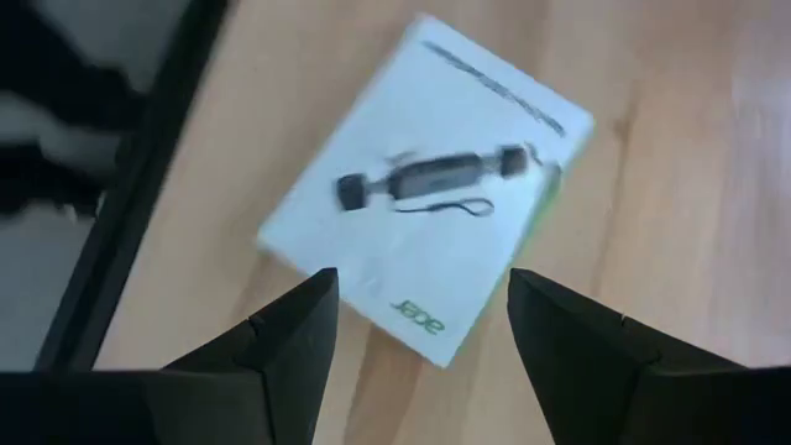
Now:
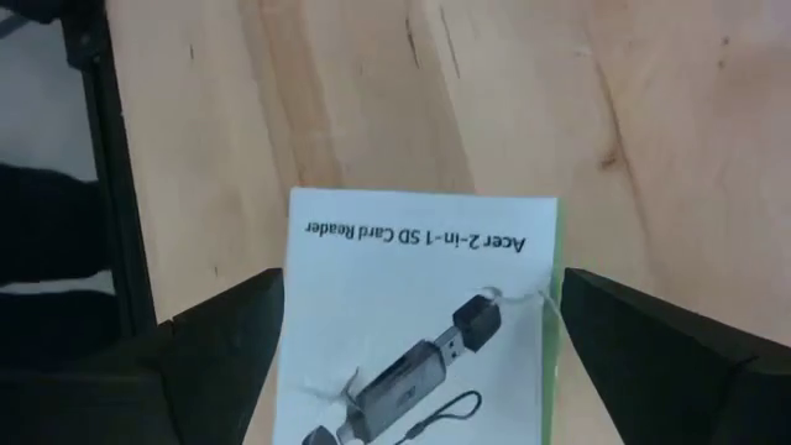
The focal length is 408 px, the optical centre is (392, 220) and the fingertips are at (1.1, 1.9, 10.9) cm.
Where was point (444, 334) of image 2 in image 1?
[489, 157]
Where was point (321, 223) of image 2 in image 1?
[436, 46]
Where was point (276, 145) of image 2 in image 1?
out of view
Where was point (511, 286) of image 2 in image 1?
[544, 153]
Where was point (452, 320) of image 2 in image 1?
[500, 152]
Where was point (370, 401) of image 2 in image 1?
[411, 173]
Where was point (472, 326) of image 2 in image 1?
[509, 162]
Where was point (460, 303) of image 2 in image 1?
[507, 143]
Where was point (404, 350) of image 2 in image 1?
[453, 149]
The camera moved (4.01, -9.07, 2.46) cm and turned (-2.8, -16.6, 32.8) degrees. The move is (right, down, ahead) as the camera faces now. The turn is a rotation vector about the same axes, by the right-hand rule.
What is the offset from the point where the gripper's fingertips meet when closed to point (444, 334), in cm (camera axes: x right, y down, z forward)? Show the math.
Match in image 1: (489, 157)
Lens distortion: small
Corrected for the turn = (489, 157) rotated by (2.8, 16.6, -32.8) degrees = (558, 47)
Shift in y = 47 - 334 = -287 px
Pixels from centre = 47 - 220 = -173 px
Depth = (focal length * move down - pixels from centre * move ahead) / shift = (408 * (-9.07) - (-173) * 2.46) / (-287) = (-3700.56 - (-425.58)) / (-287) = -3274.98 / (-287) = 11.4 cm
Right of the camera = (x - centre x) * depth / focal length = (444 - 392) * 11.4 / 408 = 1.5 cm
Down from the camera = (y - centre y) * depth / focal length = (334 - 220) * 11.4 / 408 = 3.2 cm
From the fingertips = (right, down, depth) - fingertips = (1.5, 3.2, 11.4) - (1.1, 1.9, 10.9) = (0.4, 1.3, 0.5) cm
Is that point where the fingertips would close? maybe
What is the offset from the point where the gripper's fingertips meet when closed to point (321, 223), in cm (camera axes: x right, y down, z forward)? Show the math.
Match in image 1: (436, 46)
Lens distortion: small
Corrected for the turn = (436, 46) rotated by (2.8, 16.6, -32.8) degrees = (441, -14)
Shift in y = -14 - 223 = -237 px
Pixels from centre = -14 - 220 = -234 px
Depth = (focal length * move down - pixels from centre * move ahead) / shift = (408 * (-9.07) - (-234) * 2.46) / (-237) = (-3700.56 - (-575.64)) / (-237) = -3124.92 / (-237) = 13.2 cm
Right of the camera = (x - centre x) * depth / focal length = (321 - 392) * 13.2 / 408 = -2.3 cm
Down from the camera = (y - centre y) * depth / focal length = (223 - 220) * 13.2 / 408 = 0.1 cm
From the fingertips = (right, down, depth) - fingertips = (-2.3, 0.1, 13.2) - (1.1, 1.9, 10.9) = (-3.4, -1.8, 2.3) cm
Is that point where the fingertips would close? no
